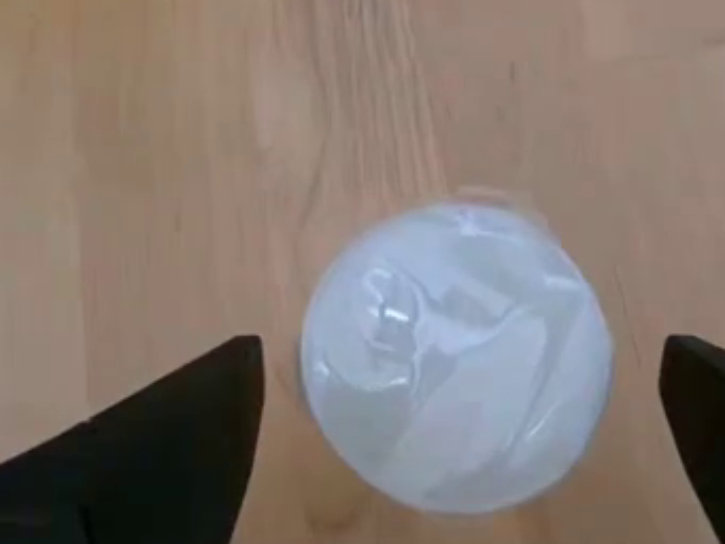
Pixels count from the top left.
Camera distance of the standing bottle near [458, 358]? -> It's roughly 99 millimetres from the lens.
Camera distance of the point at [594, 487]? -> It's roughly 155 millimetres from the lens.
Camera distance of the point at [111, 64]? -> It's roughly 190 millimetres from the lens.
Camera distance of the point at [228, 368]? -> It's roughly 93 millimetres from the lens.
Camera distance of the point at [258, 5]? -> It's roughly 193 millimetres from the lens.
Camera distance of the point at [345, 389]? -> It's roughly 99 millimetres from the lens.
